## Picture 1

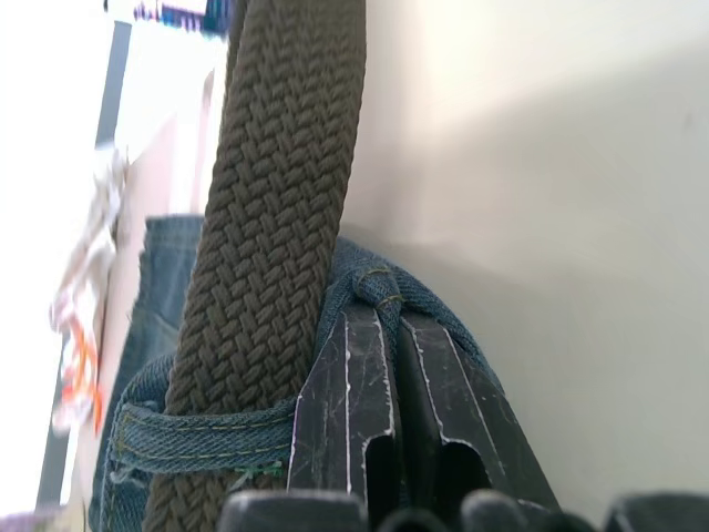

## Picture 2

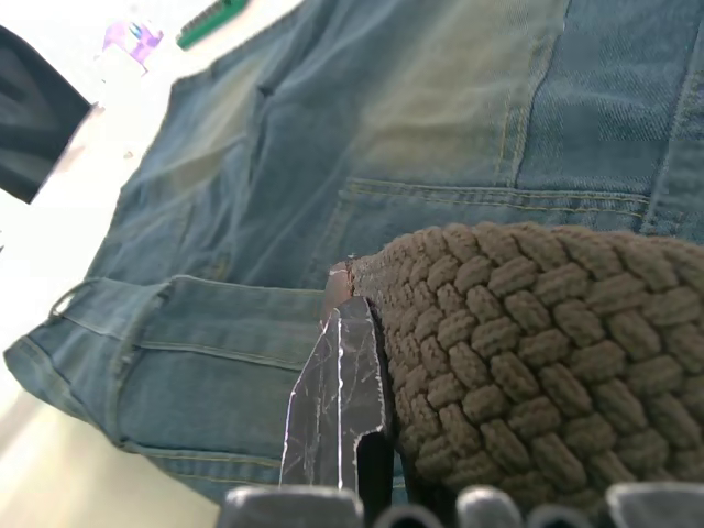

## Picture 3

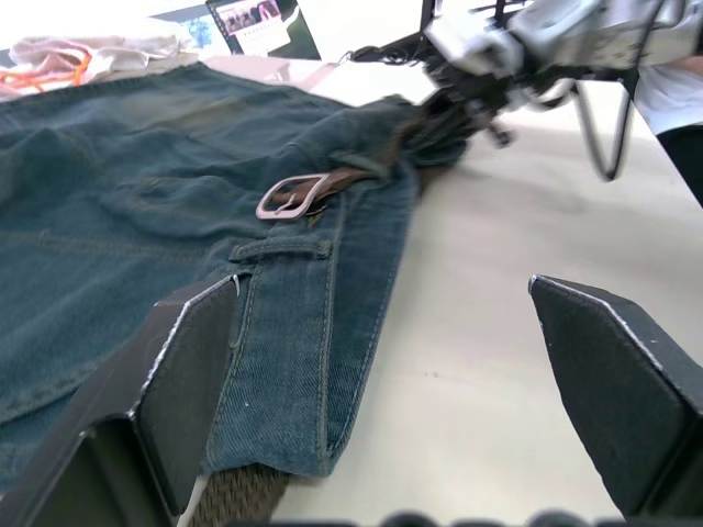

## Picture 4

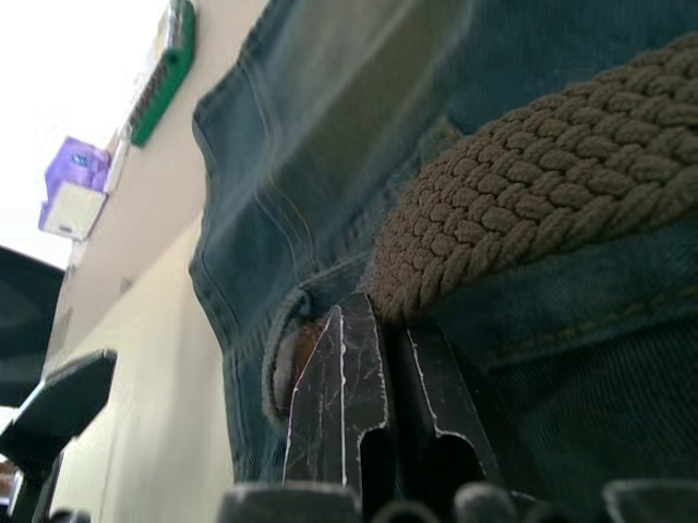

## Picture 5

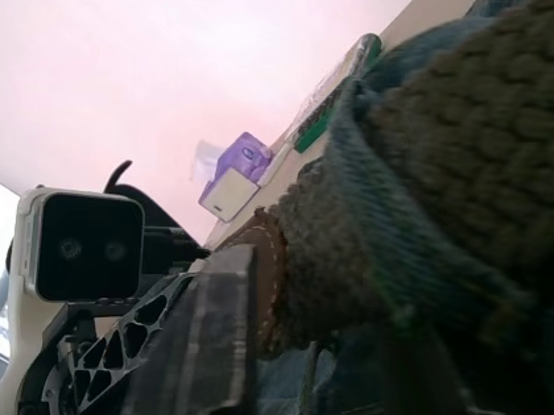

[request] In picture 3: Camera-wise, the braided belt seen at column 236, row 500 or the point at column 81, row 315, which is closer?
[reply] When the braided belt seen at column 236, row 500 and the point at column 81, row 315 are compared by distance to the camera, the closer is the braided belt seen at column 236, row 500.
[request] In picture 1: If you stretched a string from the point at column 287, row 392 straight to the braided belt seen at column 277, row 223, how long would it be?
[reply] The distance of the point at column 287, row 392 from the braided belt seen at column 277, row 223 is about 3.6 centimetres.
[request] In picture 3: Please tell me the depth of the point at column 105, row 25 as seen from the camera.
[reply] In camera coordinates, the point at column 105, row 25 has a depth of 63.4 centimetres.
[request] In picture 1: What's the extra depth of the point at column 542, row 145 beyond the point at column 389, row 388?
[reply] From the camera, the point at column 542, row 145 is more distant than the point at column 389, row 388 by 3.4 centimetres.
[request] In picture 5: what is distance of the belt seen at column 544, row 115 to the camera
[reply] Relative to the camera, the belt seen at column 544, row 115 sits at a depth of 6.5 centimetres.
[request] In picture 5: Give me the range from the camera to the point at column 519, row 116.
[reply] The depth at the point at column 519, row 116 is 6.6 centimetres.
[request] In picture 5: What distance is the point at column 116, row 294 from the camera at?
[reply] The depth at the point at column 116, row 294 is 20.2 centimetres.
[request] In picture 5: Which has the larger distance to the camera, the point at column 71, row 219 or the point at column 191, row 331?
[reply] Ranking the point at column 71, row 219 and the point at column 191, row 331 by depth, the farther comes out as the point at column 71, row 219.
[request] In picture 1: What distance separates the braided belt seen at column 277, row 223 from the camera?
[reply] Along the camera's viewing axis, the braided belt seen at column 277, row 223 is 9.4 centimetres out.
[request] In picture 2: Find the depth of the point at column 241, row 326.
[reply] The camera is separated from the point at column 241, row 326 by 21.3 centimetres.
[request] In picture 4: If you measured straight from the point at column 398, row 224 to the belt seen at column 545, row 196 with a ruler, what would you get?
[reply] A string stretched from the point at column 398, row 224 to the belt seen at column 545, row 196 would measure 3.2 centimetres.
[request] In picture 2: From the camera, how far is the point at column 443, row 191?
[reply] The point at column 443, row 191 is at a depth of 20.2 centimetres.
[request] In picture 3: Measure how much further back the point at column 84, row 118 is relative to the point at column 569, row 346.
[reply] The point at column 84, row 118 is more remote from the camera than the point at column 569, row 346 by 34.8 centimetres.
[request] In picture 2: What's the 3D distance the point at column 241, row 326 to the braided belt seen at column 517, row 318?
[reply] The braided belt seen at column 517, row 318 lies at a distance from the point at column 241, row 326 of about 17.4 centimetres.
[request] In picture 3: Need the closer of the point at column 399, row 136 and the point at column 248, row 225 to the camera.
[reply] Between the point at column 399, row 136 and the point at column 248, row 225, the one closer to the camera is the point at column 248, row 225.
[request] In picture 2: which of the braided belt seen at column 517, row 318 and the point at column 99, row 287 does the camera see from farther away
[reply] Seen from the camera, of the braided belt seen at column 517, row 318 and the point at column 99, row 287 the further one is the point at column 99, row 287.
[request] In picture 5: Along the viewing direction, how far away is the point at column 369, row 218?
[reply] Relative to the camera, the point at column 369, row 218 sits at a depth of 7.5 centimetres.
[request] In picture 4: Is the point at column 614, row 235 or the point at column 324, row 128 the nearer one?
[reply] Of the point at column 614, row 235 and the point at column 324, row 128, the shallower in depth is the point at column 614, row 235.
